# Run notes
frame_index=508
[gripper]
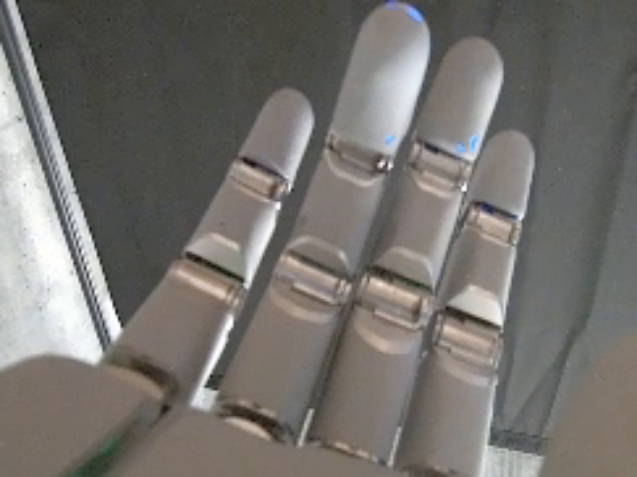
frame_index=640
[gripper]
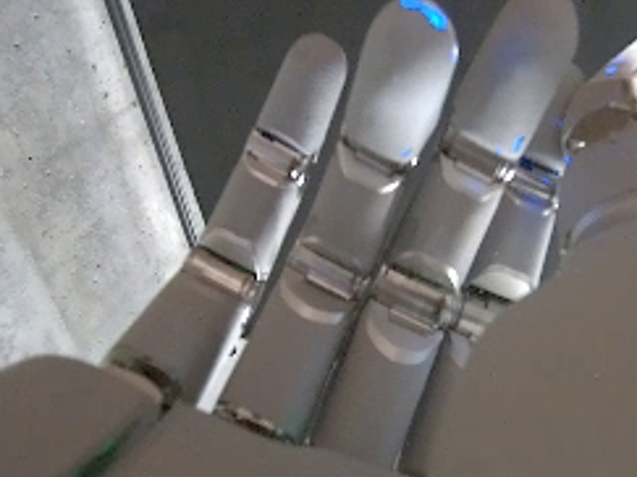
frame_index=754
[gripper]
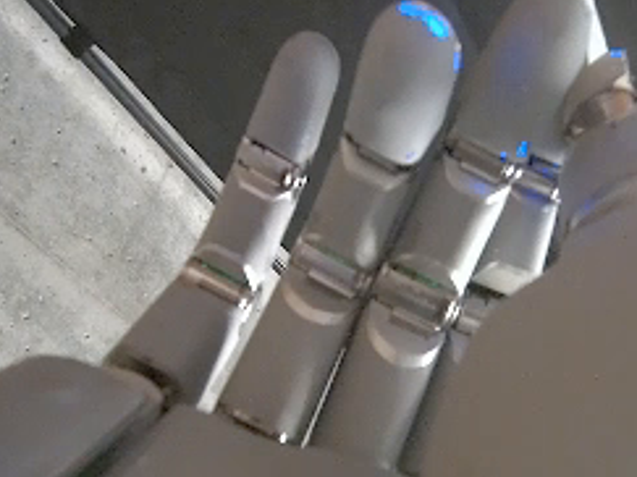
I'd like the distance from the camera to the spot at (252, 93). about 29.0 inches
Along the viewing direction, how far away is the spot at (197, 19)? about 27.3 inches
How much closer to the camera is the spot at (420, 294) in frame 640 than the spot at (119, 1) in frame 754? 23.0 inches
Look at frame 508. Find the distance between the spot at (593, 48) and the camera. about 21.8 inches
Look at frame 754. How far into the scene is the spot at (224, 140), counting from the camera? about 31.1 inches
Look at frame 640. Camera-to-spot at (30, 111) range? about 27.2 inches
